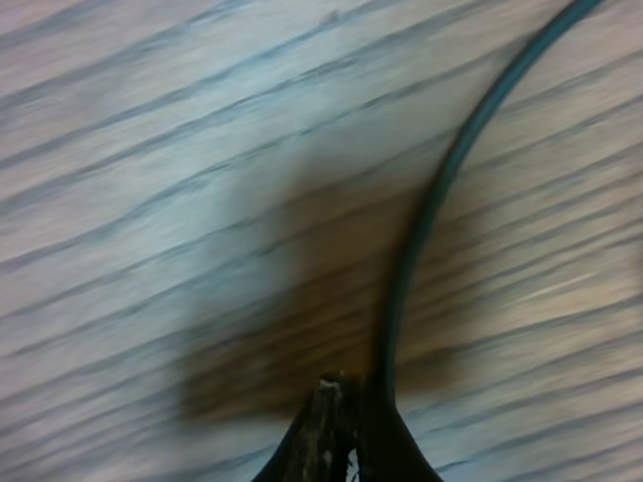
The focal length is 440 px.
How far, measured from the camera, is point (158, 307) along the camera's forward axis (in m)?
0.098

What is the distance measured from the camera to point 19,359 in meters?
0.100

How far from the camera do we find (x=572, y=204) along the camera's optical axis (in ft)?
0.308

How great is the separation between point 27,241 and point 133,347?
0.031 meters

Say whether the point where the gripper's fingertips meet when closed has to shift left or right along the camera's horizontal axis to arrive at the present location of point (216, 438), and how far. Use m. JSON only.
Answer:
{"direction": "left", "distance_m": 0.032}

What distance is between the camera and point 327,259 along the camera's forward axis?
0.096m

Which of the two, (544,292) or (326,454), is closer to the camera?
(326,454)

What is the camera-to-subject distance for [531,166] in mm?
93

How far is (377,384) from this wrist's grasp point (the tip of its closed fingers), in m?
0.007

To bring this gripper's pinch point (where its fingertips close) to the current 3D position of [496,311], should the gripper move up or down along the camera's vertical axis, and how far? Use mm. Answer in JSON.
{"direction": "up", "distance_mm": 18}

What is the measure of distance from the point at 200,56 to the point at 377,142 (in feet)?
0.133

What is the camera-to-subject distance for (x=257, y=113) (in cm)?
9.3

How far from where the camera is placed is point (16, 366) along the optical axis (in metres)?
0.100

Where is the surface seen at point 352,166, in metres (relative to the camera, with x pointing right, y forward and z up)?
(0.007, 0.094, 0.016)

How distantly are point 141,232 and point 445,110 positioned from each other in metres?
0.070

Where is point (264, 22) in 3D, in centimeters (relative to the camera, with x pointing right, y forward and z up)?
(-1.2, 9.0, 4.5)

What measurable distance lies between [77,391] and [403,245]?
79mm

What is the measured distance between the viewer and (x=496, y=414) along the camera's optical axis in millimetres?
100

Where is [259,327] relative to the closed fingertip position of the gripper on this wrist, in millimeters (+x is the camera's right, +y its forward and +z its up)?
(-21, 3, 15)

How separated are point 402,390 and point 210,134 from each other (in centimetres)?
7.1

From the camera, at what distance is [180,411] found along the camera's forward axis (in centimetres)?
10.0

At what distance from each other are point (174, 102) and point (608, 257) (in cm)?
10.2

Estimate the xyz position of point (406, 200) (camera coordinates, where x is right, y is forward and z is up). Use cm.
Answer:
(1.9, 9.4, 0.9)

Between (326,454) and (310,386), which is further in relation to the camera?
(310,386)
